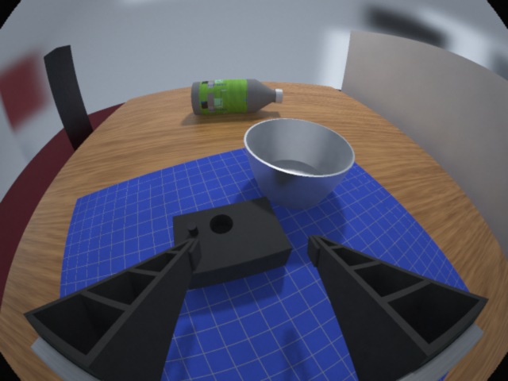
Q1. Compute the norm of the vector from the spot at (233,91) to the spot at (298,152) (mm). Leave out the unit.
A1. 177

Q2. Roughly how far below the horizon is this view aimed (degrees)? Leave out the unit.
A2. 44

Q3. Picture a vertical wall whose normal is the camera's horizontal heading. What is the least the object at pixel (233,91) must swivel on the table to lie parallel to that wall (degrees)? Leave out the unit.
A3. 4

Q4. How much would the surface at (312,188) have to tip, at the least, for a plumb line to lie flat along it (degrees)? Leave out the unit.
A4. 13

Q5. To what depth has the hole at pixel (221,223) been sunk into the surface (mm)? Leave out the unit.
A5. 14

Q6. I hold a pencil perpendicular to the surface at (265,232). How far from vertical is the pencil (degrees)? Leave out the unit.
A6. 0

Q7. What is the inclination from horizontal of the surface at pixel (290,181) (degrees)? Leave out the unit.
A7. 80

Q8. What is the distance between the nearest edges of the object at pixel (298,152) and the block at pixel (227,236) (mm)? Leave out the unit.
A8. 10

